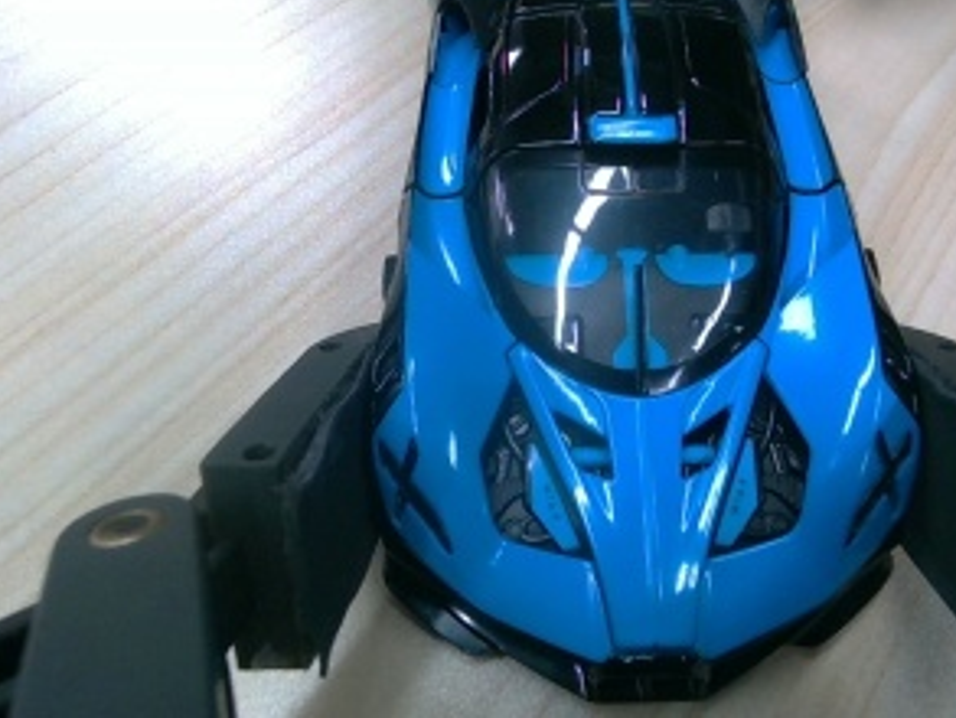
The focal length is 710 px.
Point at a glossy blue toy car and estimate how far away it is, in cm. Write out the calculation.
Location: (644, 399)
Edge pixels: (386, 316), (889, 316)
Size in pixels = 889 − 386 = 503 px
True size ≈ 5.8 cm
Distance = focal length × true size / size in pixels = 710 × 5.8 / 503 = 8.2 cm
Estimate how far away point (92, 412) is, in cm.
11.0
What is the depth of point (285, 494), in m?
0.063
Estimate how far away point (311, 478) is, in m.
0.066
